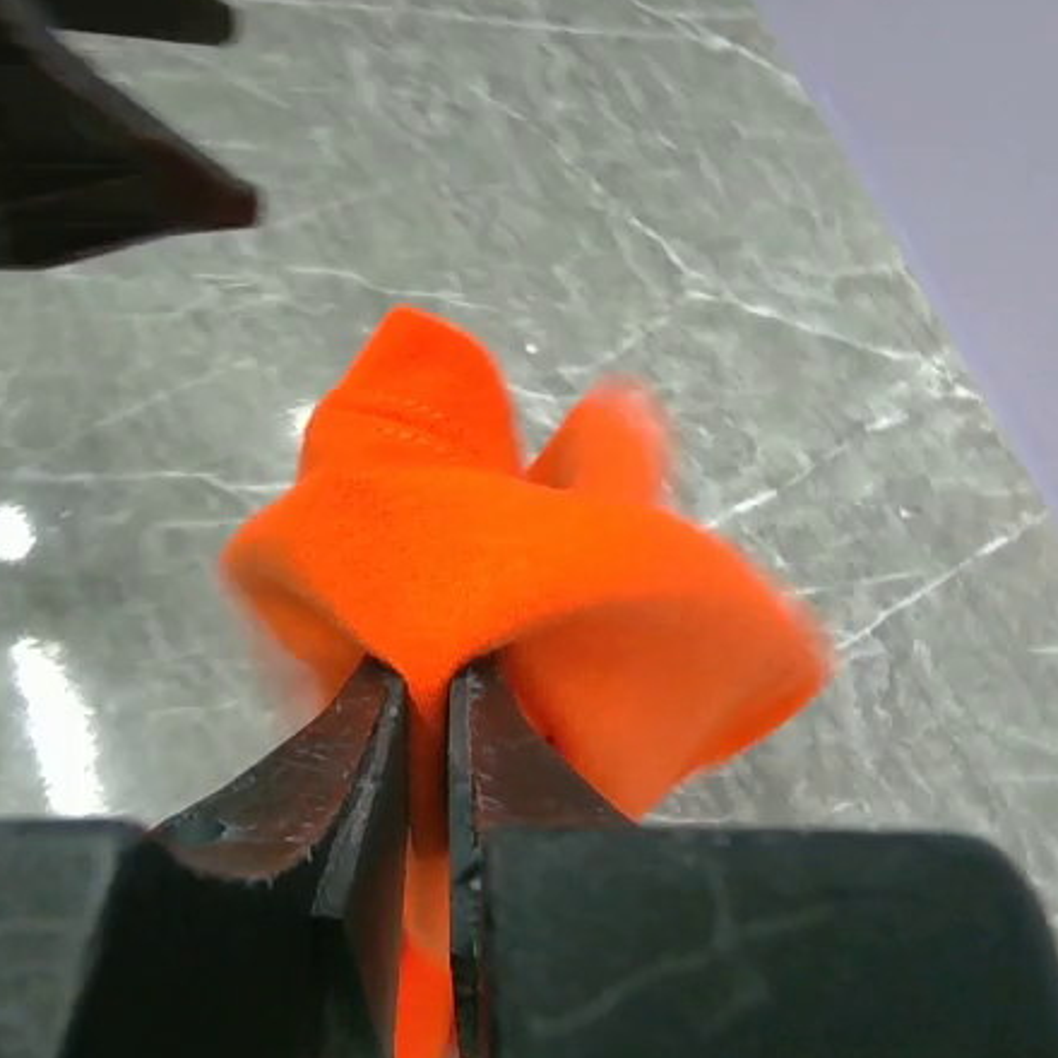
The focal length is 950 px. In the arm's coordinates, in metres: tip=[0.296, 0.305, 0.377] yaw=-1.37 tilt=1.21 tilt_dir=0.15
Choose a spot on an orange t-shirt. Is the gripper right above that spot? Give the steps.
Orange t-shirt: at (498, 568)
Spot straight below the gripper: (434, 655)
Error right in the image ≈ 0.008 m
Error up in the image ≈ 0.012 m
Image right, in the arm's axes = (cos(yaw), sin(yaw)) = (cos(-1.37), sin(-1.37)) = (0.199, -0.980)
Image up, in the arm's axes = (-sin(yaw), cos(yaw)) = (0.980, 0.199)
Move = error right × image right + error up × image up = 0.008 × (0.199, -0.980) + 0.012 × (0.980, 0.199) = (0.013, -0.005) m
New position = tip + move = (0.296, 0.305) + (0.013, -0.005) = (0.309, 0.300) m
Length of the move = √(0.013² + (-0.005)²) = 0.014 m
Lined up (within 0.02 m)? 0.014 < 0.02, so yes
